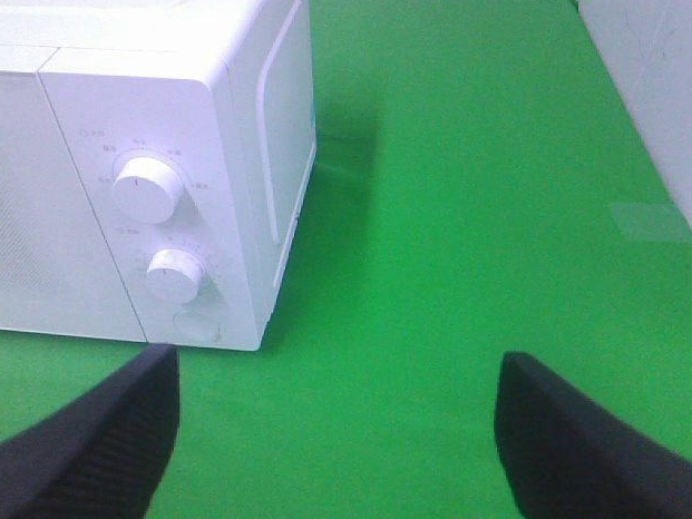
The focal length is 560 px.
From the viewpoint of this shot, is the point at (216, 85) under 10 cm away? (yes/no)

No.

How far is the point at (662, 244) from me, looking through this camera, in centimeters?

Approx. 50.4 cm.

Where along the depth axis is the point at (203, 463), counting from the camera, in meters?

Approx. 0.394 m.

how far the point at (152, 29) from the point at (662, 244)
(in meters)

Approx. 0.452 m.

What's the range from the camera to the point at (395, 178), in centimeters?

Approx. 58.1 cm.

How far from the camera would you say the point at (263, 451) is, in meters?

Approx. 0.396 m.

